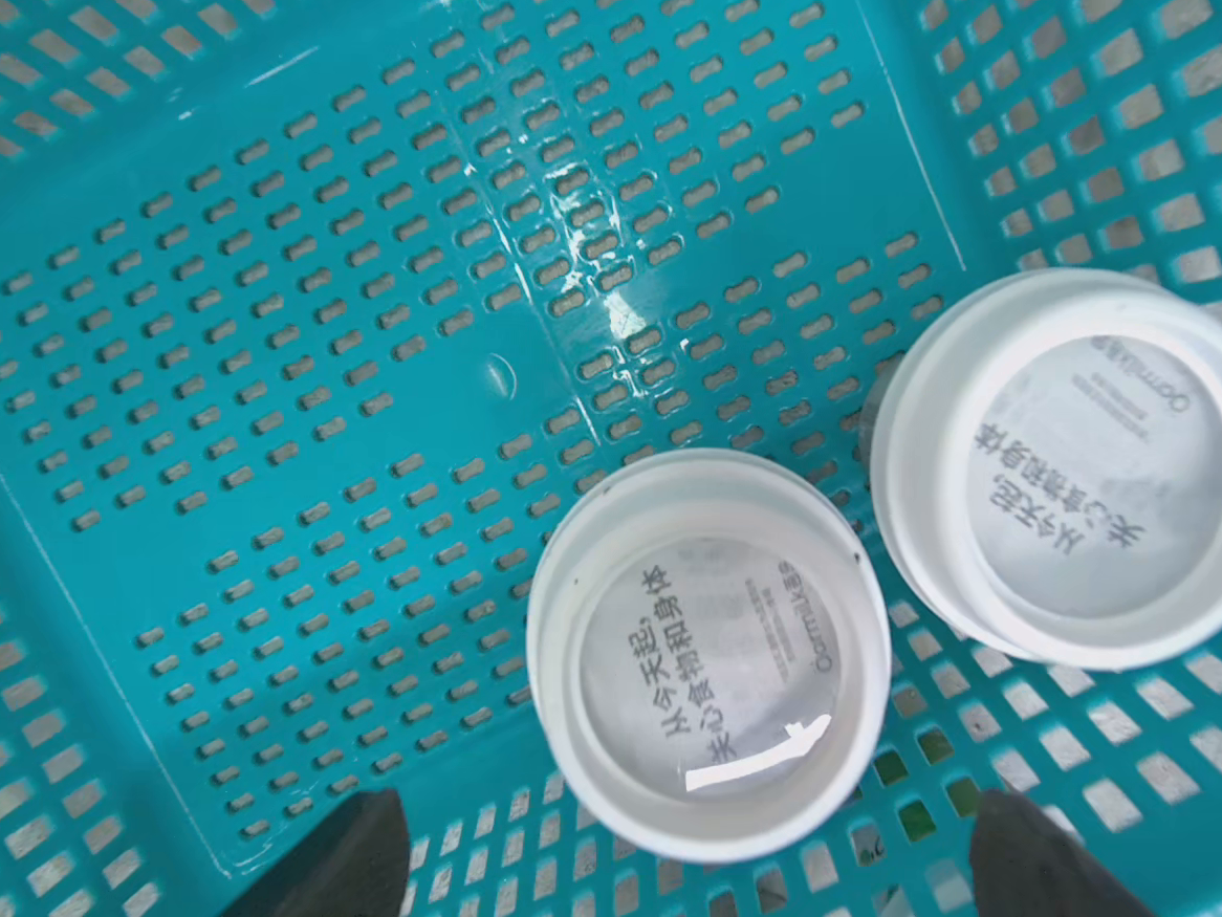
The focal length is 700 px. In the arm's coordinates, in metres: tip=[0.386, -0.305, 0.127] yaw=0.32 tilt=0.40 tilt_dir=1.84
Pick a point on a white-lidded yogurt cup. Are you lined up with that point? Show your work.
White-lidded yogurt cup: at (710, 621)
Going straight down, the gripper lands at: (690, 686)
Error right in the image ≈ 0.004 m
Error up in the image ≈ 0.012 m
Image right, in the arm's axes = (cos(yaw), sin(yaw)) = (cos(0.32), sin(0.32)) = (0.949, 0.315)
Image up, in the arm's axes = (-sin(yaw), cos(yaw)) = (-0.315, 0.949)
Move = error right × image right + error up × image up = 0.004 × (0.949, 0.315) + 0.012 × (-0.315, 0.949) = (0.000, 0.013) m
Target = tip + move = (0.386, -0.305) + (0.000, 0.013) = (0.386, -0.292) m
Distance to move = √(0.000² + 0.013²) = 0.013 m
Lined up (within 0.02 m)? 0.013 < 0.02, so yes
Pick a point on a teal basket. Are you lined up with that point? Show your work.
Teal basket: at (339, 146)
Going straight down, the gripper lands at: (690, 686)
Error right in the image ≈ -0.093 m
Error up in the image ≈ 0.112 m
Image right, in the arm's axes = (cos(yaw), sin(yaw)) = (cos(0.32), sin(0.32)) = (0.949, 0.315)
Image up, in the arm's axes = (-sin(yaw), cos(yaw)) = (-0.315, 0.949)
Move = error right × image right + error up × image up = -0.093 × (0.949, 0.315) + 0.112 × (-0.315, 0.949) = (-0.124, 0.077) m
Target = tip + move = (0.386, -0.305) + (-0.124, 0.077) = (0.262, -0.228) m
Distance to move = √((-0.124)² + 0.077²) = 0.146 m
Lined up (within 0.02 m)? 0.146 ≥ 0.02, so no
